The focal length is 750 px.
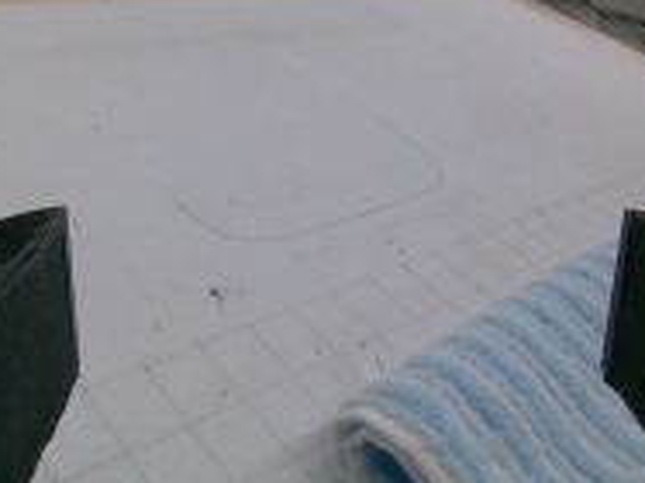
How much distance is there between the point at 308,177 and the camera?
0.33m

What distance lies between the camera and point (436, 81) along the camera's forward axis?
467mm

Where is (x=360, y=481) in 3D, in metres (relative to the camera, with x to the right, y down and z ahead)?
(0.010, 0.062, 0.198)

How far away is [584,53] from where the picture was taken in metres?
0.60

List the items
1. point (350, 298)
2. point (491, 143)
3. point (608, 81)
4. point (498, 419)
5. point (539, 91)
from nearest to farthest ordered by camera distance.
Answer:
point (498, 419) < point (350, 298) < point (491, 143) < point (539, 91) < point (608, 81)

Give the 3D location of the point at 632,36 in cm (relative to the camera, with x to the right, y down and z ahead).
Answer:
(123.3, -82.2, 304.4)

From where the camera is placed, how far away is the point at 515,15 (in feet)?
2.12

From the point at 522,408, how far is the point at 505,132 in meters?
0.24

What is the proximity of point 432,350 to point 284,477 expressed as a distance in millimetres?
59

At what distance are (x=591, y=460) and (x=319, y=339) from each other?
0.293ft

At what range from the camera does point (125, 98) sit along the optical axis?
34.7 cm

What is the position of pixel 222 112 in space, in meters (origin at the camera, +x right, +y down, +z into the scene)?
(-0.049, -0.063, 0.362)

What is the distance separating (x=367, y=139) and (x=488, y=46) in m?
0.22

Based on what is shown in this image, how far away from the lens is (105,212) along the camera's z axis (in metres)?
0.27

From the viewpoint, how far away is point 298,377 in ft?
0.77

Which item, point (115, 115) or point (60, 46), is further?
point (60, 46)

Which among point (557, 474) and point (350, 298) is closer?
point (557, 474)

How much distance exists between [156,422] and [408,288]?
11.8 centimetres

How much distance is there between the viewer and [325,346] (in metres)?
0.25

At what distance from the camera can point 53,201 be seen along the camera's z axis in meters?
0.27

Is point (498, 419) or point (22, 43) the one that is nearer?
point (498, 419)

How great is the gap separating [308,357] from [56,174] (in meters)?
0.12

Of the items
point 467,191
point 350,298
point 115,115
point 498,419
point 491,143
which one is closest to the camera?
point 498,419
